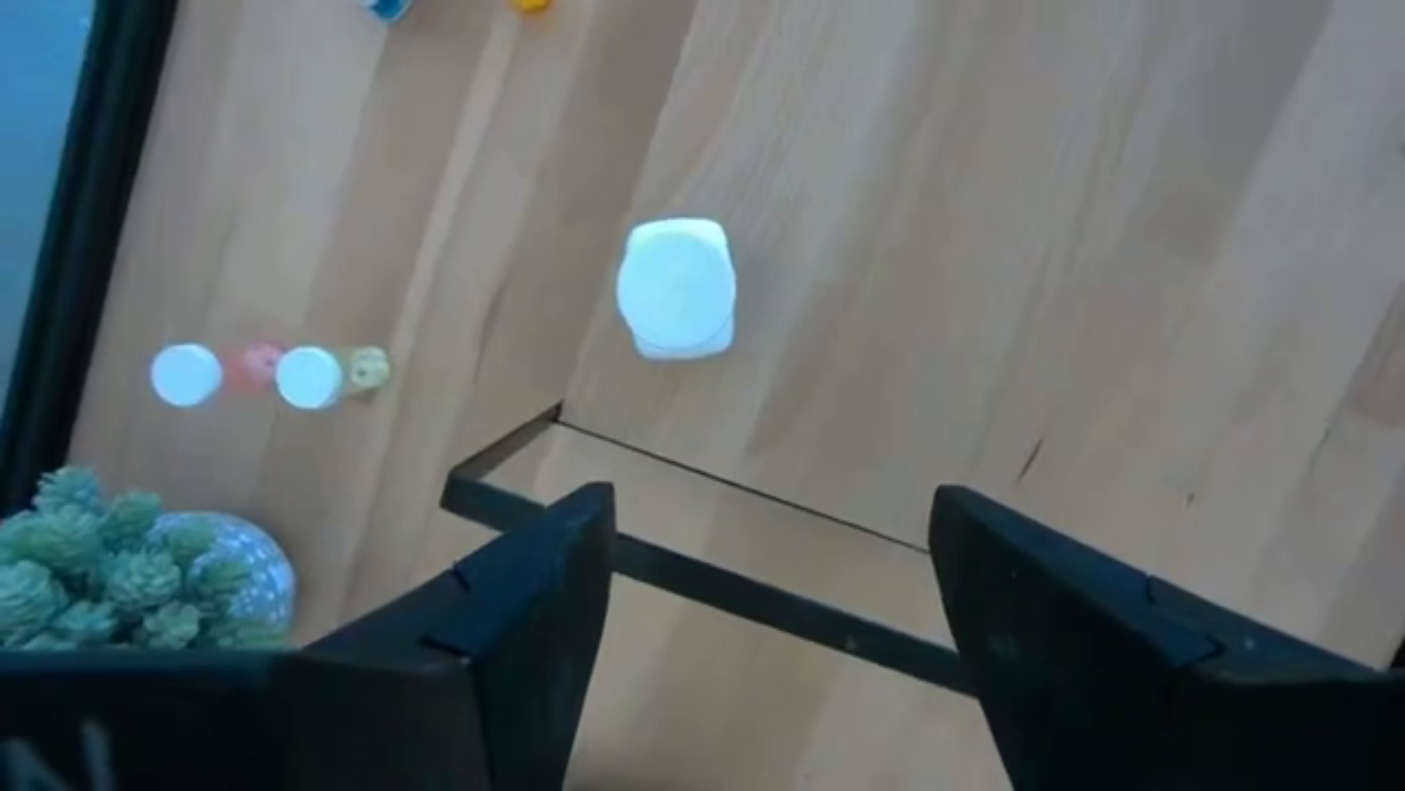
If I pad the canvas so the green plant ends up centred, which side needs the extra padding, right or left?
left

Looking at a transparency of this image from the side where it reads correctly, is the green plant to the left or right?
left

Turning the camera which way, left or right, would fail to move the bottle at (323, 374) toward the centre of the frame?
right

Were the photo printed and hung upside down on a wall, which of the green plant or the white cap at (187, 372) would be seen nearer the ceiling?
the green plant

